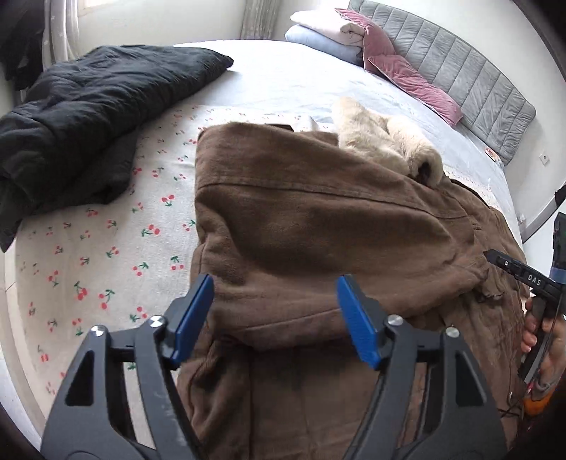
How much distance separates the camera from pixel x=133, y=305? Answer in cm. Maybe 13.4 cm.
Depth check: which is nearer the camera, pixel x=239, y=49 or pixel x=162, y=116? Pretty sure it's pixel x=162, y=116.
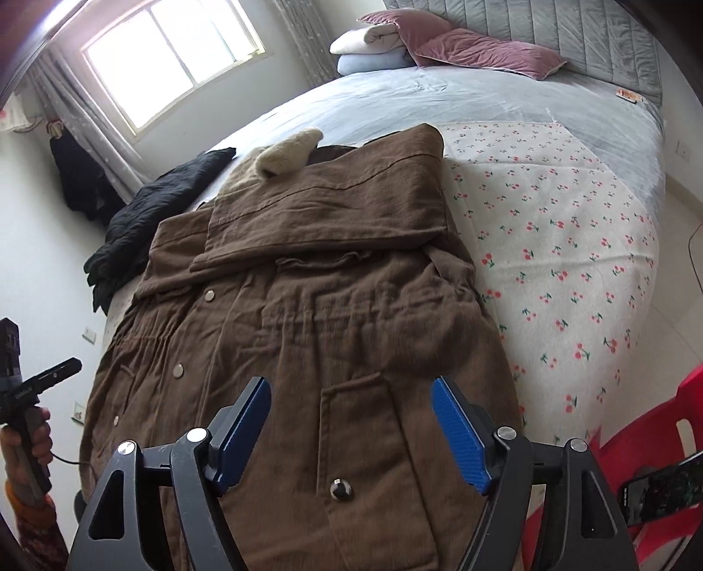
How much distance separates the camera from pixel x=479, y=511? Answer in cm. Maybe 12.1 cm.
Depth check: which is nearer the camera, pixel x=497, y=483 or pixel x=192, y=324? Pretty sure it's pixel x=497, y=483.
